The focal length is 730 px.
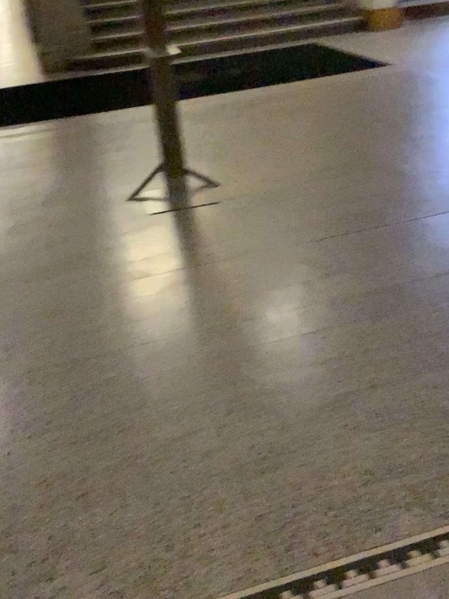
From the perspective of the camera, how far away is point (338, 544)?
177 centimetres

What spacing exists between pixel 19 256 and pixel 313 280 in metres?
1.52

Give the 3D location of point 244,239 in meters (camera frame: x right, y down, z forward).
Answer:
(0.10, -0.29, 3.52)

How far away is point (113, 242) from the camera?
3.66 metres

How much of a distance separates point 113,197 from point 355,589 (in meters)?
3.06

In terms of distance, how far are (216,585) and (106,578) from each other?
0.27 m

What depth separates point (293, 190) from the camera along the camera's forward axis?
13.3 feet

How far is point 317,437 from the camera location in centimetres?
216

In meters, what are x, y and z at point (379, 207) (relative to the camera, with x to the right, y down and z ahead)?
(0.79, -0.47, 3.70)

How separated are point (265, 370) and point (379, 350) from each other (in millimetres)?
404

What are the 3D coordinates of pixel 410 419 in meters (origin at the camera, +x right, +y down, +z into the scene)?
(0.55, 0.36, 2.18)

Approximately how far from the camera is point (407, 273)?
3.01m

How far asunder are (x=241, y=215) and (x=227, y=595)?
2417 mm

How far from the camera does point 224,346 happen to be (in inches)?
105

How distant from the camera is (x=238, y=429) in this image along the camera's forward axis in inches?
87.9

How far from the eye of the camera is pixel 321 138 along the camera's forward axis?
16.1ft

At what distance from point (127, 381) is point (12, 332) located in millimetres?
665

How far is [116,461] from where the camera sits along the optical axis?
2159 millimetres
